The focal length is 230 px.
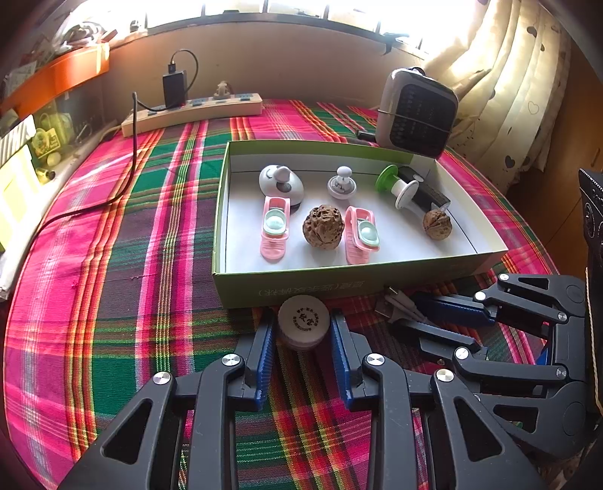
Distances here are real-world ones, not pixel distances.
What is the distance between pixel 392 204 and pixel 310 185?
3.22 inches

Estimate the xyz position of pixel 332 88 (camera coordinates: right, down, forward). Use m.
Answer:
(0.075, -0.405, 0.451)

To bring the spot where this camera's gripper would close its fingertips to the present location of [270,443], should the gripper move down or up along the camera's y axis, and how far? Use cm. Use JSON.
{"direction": "down", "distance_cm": 5.7}

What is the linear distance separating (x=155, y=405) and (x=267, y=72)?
57.4cm

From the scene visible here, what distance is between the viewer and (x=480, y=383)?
70mm

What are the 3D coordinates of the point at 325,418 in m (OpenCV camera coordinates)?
(0.012, 0.082, 0.097)

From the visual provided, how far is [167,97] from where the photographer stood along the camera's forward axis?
0.269 meters

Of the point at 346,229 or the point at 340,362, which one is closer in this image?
the point at 340,362

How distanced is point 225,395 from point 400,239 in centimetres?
17.1

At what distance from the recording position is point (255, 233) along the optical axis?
0.163 metres

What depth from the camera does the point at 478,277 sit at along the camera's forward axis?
6.71 inches

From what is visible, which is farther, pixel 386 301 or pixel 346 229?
pixel 346 229

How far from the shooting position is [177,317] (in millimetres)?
119

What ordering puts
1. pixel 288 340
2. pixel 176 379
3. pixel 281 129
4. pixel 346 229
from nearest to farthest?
pixel 176 379
pixel 288 340
pixel 346 229
pixel 281 129

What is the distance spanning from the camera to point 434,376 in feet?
0.206

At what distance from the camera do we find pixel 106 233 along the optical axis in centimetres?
14.8

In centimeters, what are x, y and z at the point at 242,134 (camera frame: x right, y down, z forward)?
(-7.8, -16.1, 27.0)

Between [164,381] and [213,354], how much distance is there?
0.167 ft

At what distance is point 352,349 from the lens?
8.4 centimetres

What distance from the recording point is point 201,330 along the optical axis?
11.8cm

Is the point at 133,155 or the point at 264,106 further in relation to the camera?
the point at 264,106

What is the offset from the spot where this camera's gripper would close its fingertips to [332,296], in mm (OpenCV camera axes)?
(19, -11, 4)

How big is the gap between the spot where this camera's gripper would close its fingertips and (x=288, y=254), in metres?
0.045

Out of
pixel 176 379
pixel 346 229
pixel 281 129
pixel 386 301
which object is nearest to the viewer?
pixel 176 379

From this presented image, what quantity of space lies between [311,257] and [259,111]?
1.022 feet

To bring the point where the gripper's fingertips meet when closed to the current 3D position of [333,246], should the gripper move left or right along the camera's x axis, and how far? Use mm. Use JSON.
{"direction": "right", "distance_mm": 21}

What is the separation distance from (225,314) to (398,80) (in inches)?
12.65
